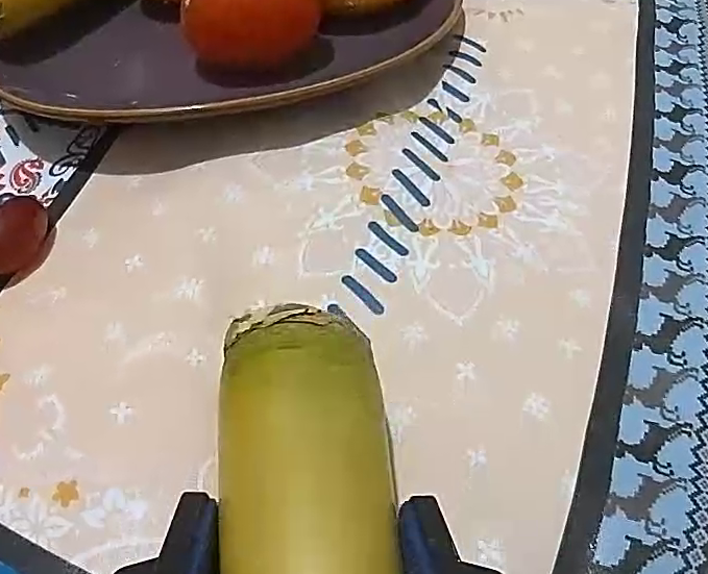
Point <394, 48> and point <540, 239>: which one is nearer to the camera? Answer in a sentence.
That would be point <540, 239>.
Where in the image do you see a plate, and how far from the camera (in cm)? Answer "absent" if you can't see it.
<114, 72>, 22.4 centimetres
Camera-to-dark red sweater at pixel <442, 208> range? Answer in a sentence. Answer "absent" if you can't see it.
absent
